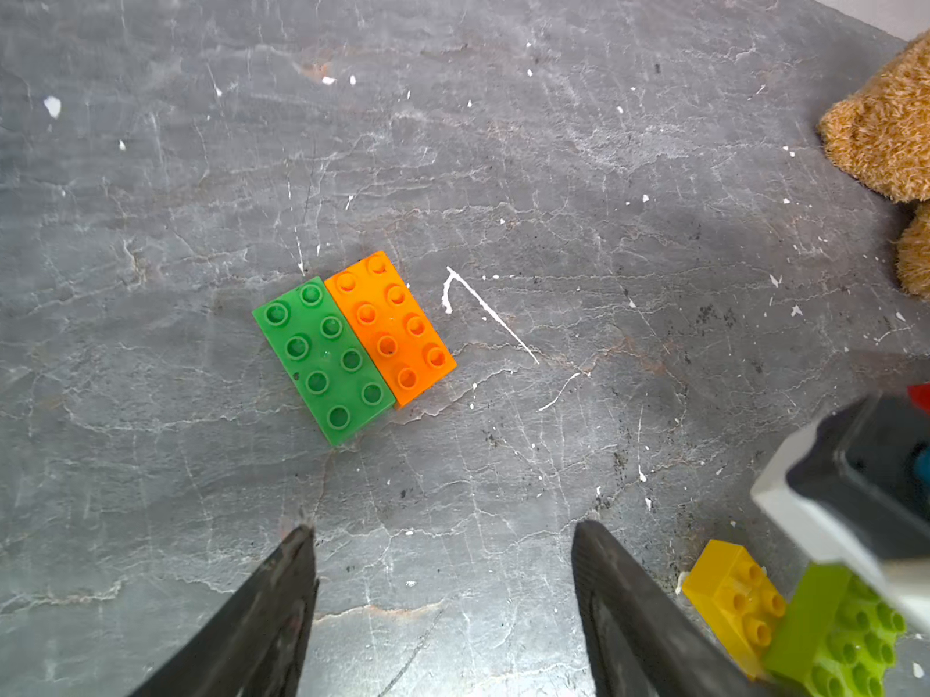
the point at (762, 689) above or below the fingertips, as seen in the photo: below
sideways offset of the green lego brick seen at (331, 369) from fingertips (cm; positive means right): -5.0
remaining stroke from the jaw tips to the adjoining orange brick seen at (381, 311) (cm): 10.0
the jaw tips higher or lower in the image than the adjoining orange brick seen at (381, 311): lower
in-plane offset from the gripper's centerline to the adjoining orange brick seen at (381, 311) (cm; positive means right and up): (-3.0, 1.6)
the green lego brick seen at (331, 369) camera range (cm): 16.5
